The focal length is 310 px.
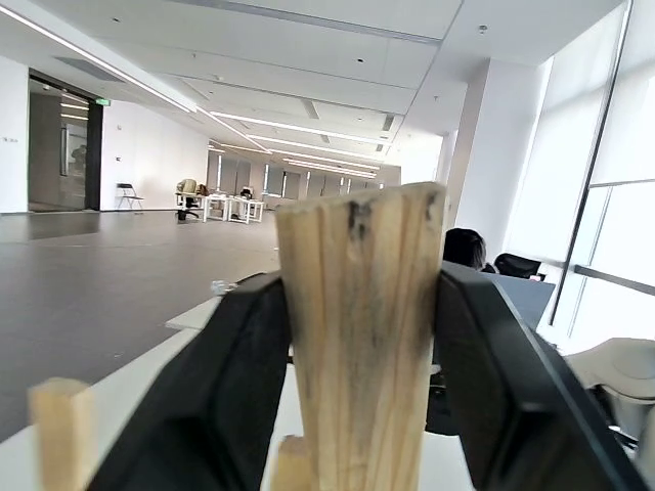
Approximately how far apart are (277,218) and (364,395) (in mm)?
56

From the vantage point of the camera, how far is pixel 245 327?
0.206 ft

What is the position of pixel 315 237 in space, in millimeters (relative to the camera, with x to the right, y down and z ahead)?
(-7, -6, 76)

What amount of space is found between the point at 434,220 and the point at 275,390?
0.058 m

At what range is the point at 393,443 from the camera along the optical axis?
0.315 ft

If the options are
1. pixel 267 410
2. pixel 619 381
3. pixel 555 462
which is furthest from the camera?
pixel 619 381

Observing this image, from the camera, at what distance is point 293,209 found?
75 mm

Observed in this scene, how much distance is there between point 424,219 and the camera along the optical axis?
2.97 inches

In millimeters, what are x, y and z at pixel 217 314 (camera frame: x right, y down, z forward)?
(-28, 12, 67)

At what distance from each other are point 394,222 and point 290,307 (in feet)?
0.117

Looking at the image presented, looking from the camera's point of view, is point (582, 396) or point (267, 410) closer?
point (582, 396)

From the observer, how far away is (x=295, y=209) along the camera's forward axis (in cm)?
7.4

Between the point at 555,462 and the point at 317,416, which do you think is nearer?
the point at 555,462

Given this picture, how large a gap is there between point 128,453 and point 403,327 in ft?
0.202

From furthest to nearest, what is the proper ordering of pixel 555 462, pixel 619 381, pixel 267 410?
pixel 619 381
pixel 267 410
pixel 555 462

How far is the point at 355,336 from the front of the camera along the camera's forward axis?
0.083 meters

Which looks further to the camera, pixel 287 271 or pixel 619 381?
pixel 619 381

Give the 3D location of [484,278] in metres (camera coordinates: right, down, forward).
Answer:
(0.033, 0.004, 0.074)

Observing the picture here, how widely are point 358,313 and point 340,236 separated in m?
0.021

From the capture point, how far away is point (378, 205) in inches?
2.90

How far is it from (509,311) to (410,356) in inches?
1.26

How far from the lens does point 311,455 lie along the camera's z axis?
0.324 feet

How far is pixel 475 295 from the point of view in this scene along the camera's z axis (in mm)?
68
